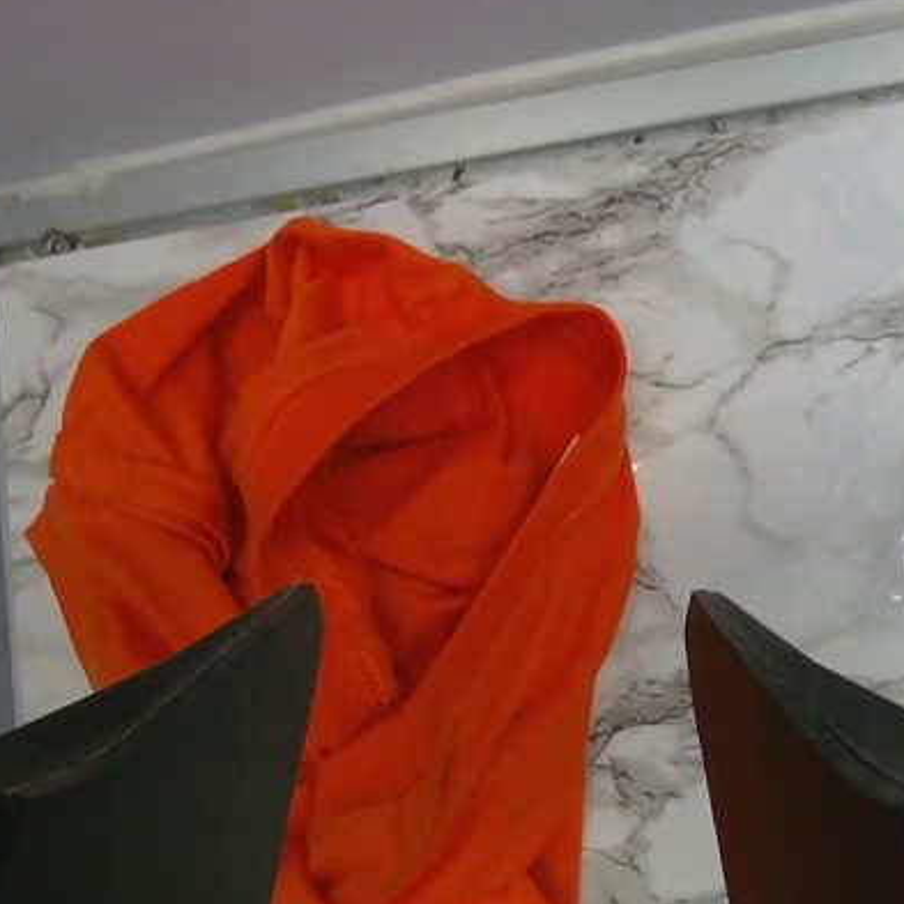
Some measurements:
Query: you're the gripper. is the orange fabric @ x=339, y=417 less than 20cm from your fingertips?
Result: Yep.
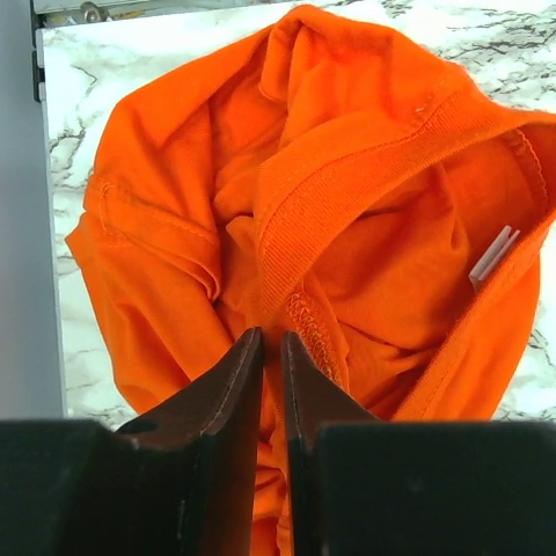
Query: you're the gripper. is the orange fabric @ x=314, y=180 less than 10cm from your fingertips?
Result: Yep.
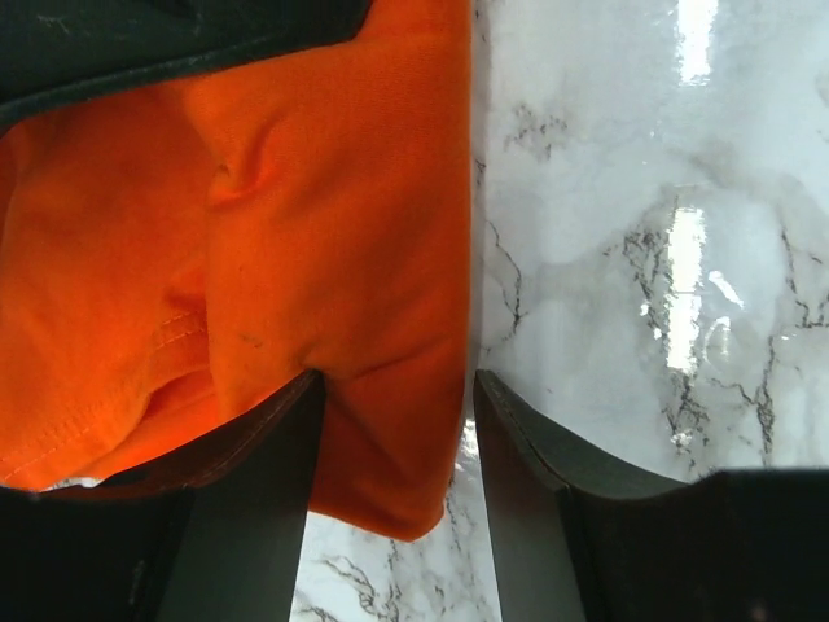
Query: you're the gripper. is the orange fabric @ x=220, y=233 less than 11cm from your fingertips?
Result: Yep.
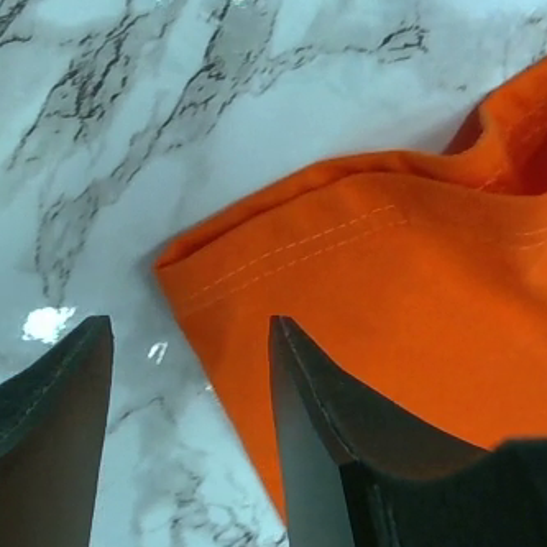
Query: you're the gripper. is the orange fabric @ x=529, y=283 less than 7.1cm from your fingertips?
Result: Nope.
